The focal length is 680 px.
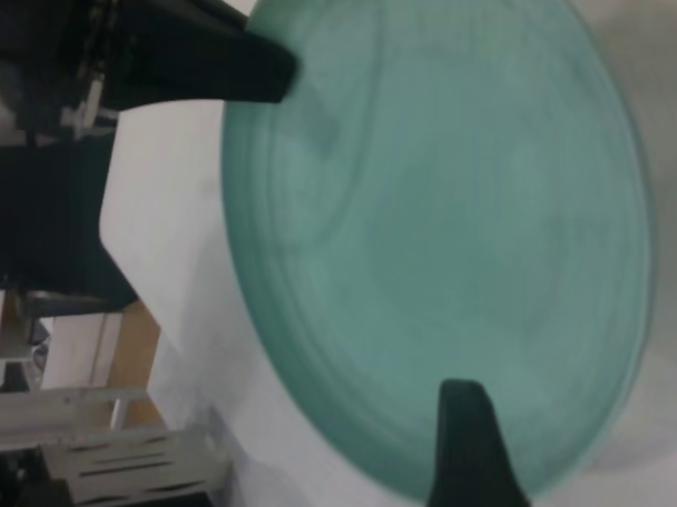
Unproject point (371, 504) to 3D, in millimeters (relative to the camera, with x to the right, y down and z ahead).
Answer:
(19, 142, 384)

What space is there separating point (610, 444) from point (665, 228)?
0.088 metres

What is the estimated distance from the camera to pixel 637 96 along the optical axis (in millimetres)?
269

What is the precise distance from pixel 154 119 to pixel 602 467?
52.4 centimetres

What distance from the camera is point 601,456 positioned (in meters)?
0.276

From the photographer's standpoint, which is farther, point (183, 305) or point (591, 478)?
point (183, 305)

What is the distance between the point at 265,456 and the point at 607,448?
0.262 meters

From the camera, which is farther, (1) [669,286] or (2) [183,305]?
(2) [183,305]

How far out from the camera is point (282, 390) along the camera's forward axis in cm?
46.1

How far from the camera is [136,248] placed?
681 mm

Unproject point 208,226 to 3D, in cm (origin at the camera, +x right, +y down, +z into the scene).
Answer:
(-10.7, -2.3, 55.8)

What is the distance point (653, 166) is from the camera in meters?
0.264

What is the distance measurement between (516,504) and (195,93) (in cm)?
23.0

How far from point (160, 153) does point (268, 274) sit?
1.192ft

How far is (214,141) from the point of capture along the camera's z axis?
557 mm

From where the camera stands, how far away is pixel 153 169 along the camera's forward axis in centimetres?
65.6

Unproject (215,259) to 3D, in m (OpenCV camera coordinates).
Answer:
(-0.100, 0.005, 0.547)

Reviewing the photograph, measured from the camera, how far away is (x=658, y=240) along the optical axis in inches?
10.27

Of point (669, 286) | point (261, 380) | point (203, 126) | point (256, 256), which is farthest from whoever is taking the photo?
point (203, 126)

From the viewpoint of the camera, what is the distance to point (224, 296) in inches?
20.93

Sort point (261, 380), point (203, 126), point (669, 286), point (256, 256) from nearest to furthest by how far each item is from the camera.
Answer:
point (669, 286) < point (256, 256) < point (261, 380) < point (203, 126)

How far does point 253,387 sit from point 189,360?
0.106 meters
